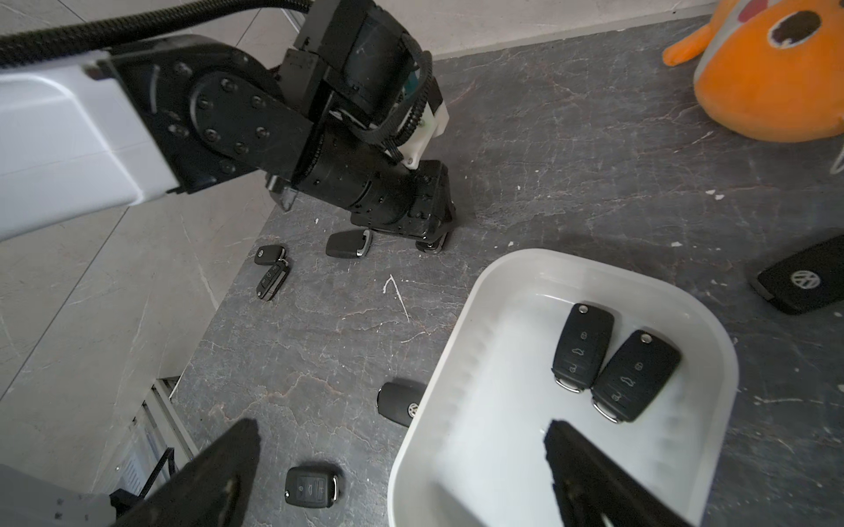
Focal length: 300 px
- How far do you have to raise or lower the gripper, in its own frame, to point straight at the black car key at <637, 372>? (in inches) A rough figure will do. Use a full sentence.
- The TCP, moving up or down in the tool frame to center on the black car key at <637, 372>, needs to go 3 in down.
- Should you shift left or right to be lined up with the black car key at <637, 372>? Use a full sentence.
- To line up with the black car key at <637, 372>, the gripper must shift right.
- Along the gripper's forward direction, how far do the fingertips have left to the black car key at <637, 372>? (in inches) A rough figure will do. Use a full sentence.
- For the fingertips to be even with the black car key at <637, 372>, the arm must advance 4 in.
